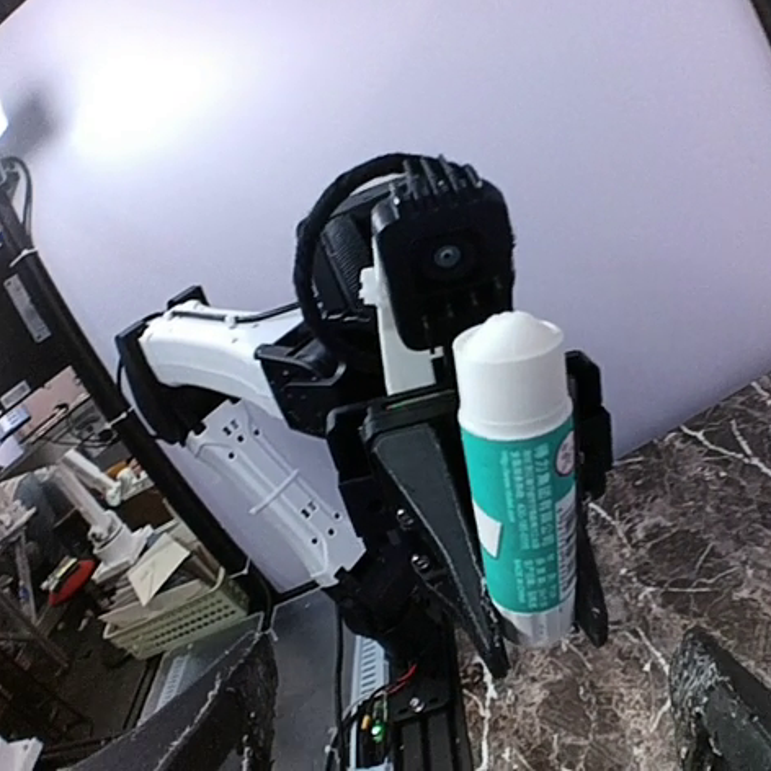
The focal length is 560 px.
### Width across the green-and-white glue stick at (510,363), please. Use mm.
~22 mm

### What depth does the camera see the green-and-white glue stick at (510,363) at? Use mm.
~100 mm

